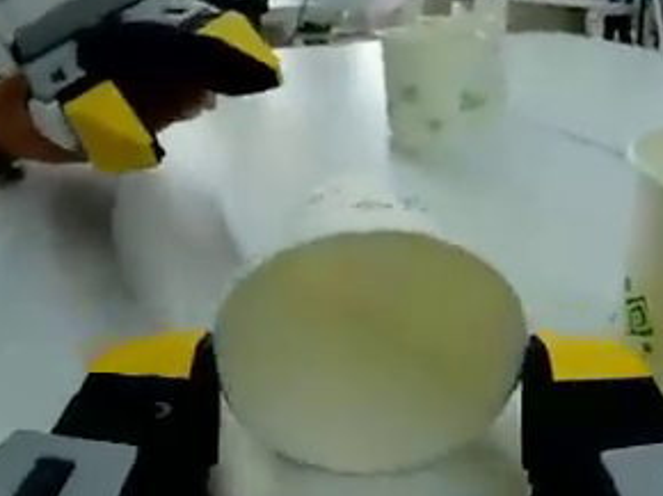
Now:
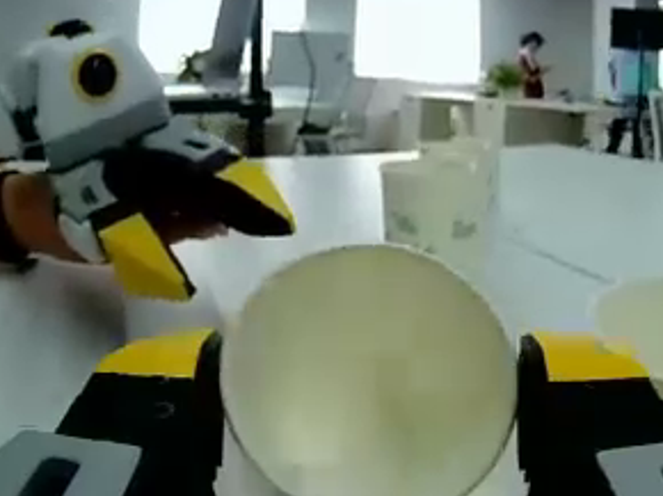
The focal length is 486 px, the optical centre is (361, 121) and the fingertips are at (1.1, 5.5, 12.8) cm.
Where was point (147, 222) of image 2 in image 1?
[118, 91]
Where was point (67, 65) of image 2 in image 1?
out of view
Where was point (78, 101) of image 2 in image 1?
out of view
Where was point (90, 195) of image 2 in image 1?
[60, 75]
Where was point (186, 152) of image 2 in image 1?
[165, 19]
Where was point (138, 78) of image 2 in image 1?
out of view
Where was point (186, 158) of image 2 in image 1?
[165, 25]
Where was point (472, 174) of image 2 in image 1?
[479, 42]
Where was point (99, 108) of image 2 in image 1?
out of view
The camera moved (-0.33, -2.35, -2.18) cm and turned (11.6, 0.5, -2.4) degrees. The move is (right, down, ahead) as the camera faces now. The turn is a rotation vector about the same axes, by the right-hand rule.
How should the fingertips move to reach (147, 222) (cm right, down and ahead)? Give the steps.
Same point in image 1: (118, 91)
Lens distortion: too large to triangulate
Depth by eye: about 18.9 cm
Right of the camera: about -9.1 cm
Down from the camera: about 4.3 cm
From the fingertips = (right, down, depth) - fingertips = (-9.1, 4.3, 18.9) - (1.1, 5.5, 12.8) = (-10.2, -1.2, 6.1) cm
Would closing now pinch that exact spot? no
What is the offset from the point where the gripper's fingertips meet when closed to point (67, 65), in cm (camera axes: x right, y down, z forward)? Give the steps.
Same point in image 1: out of view, so can't triangulate
Depth by eye: about 22.1 cm
Right of the camera: about -15.5 cm
Down from the camera: about -3.0 cm
From the fingertips = (right, down, depth) - fingertips = (-15.5, -3.0, 22.1) - (1.1, 5.5, 12.8) = (-16.6, -8.5, 9.3) cm
Would closing now pinch that exact spot? no
